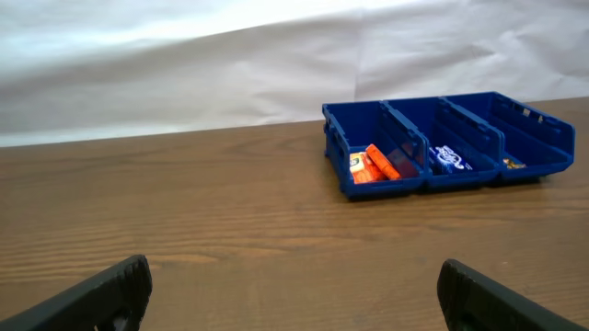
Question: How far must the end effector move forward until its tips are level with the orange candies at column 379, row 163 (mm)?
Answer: Roughly 302 millimeters.

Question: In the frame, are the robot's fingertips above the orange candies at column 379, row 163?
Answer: No.

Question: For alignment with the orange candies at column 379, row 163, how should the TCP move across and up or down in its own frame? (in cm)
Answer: The gripper should go 10.5 centimeters right and 10.4 centimeters down.

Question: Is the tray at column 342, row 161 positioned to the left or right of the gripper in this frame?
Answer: Going by the photo, right.

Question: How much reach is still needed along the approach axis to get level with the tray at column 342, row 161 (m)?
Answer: Still 0.291 meters.

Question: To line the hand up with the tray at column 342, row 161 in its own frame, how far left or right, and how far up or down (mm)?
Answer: Aligning the claw with the tray at column 342, row 161 in the tool frame takes 54 millimeters right and 97 millimeters down.

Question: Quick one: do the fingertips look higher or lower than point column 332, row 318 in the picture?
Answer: The fingertips are higher in the picture.

